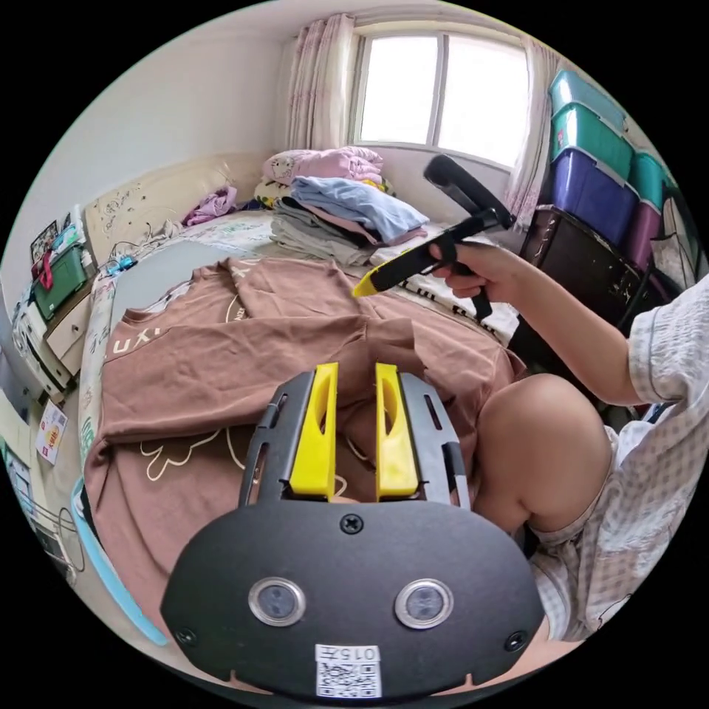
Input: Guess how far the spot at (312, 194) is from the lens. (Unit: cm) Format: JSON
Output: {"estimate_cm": 54.9}
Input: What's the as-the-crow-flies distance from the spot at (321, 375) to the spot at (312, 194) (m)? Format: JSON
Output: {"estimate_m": 0.725}
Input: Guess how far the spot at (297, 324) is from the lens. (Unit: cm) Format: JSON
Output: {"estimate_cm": 33.9}
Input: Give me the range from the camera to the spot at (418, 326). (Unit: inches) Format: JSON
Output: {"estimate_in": 14.1}
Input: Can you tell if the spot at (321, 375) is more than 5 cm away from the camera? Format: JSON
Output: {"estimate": true}
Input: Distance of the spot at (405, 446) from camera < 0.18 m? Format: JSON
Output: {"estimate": true}
